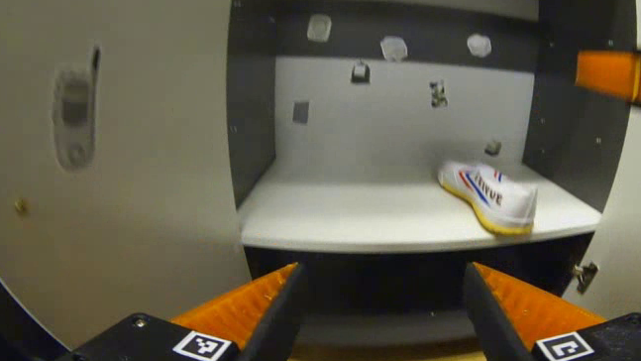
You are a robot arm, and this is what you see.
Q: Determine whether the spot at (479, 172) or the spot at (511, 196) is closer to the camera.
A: spot at (511, 196)
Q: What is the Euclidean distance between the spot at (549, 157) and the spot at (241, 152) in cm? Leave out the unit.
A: 45.7
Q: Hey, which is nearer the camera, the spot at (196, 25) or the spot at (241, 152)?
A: spot at (196, 25)
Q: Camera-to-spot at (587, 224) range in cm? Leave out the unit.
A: 28.2
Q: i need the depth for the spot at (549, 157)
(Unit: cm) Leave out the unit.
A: 40.8
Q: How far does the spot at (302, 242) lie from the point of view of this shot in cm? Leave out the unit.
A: 34.3
